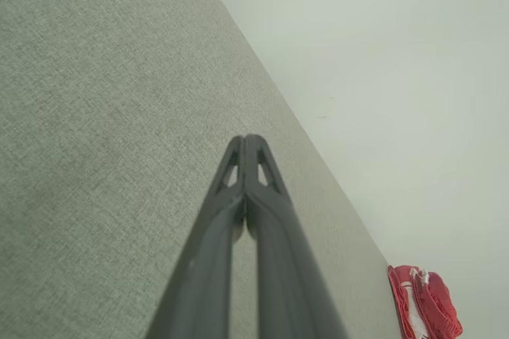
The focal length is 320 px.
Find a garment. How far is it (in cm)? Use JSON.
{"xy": [431, 328], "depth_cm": 54.1}
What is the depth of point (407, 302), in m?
0.576
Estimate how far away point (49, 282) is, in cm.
14.3
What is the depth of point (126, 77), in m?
0.234
